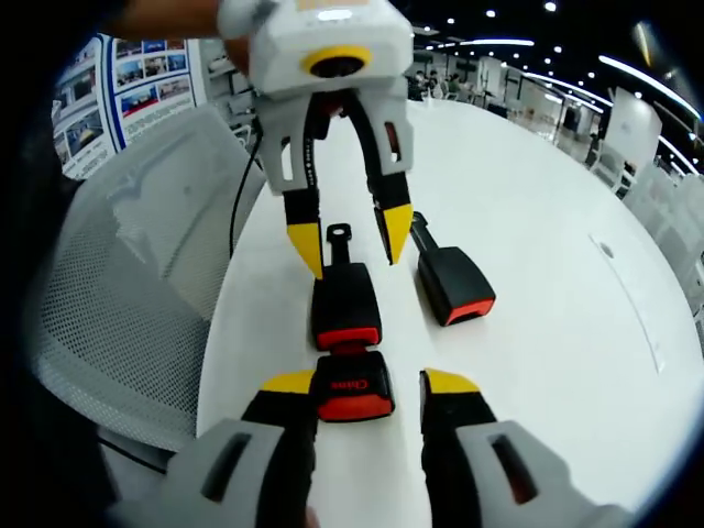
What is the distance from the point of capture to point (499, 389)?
0.143 meters

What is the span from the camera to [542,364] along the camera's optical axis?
0.492 ft

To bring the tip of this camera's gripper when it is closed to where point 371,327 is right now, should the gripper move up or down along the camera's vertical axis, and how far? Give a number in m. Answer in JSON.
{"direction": "up", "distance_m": 0.022}

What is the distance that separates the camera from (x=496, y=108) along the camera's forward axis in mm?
3627

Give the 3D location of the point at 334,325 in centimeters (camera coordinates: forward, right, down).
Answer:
(15.6, -1.7, 3.8)

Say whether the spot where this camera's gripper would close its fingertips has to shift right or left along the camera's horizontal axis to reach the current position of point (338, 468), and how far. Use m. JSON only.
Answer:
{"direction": "left", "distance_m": 0.019}

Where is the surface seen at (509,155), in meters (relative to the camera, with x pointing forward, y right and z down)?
(0.500, 0.423, -0.321)

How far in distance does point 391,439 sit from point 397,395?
0.034m

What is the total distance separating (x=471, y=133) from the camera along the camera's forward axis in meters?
0.615

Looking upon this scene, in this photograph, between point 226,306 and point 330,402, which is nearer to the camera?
point 330,402

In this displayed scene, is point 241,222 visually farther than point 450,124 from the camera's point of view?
No

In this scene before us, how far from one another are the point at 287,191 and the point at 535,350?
24.2 cm

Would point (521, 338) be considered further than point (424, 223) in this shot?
No

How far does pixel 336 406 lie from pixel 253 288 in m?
0.146

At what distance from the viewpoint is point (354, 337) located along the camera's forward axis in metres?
0.159

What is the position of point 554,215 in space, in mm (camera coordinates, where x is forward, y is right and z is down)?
(308, 358, -100)

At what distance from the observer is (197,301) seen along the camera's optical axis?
22.0 cm

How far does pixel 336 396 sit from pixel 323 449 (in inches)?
1.90

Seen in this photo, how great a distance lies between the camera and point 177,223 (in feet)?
0.742

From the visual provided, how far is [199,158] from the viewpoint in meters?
0.259

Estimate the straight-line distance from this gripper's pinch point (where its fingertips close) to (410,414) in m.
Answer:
0.054

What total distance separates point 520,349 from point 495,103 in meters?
6.067

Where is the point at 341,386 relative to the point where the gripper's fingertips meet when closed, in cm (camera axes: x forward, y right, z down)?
(0.3, -1.5, 0.9)

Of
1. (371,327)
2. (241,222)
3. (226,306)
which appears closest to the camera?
(371,327)

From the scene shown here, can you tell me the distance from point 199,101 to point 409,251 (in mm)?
2512

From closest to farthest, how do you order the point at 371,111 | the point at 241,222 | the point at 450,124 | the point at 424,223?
the point at 371,111 → the point at 424,223 → the point at 241,222 → the point at 450,124

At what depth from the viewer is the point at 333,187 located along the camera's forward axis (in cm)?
34.2
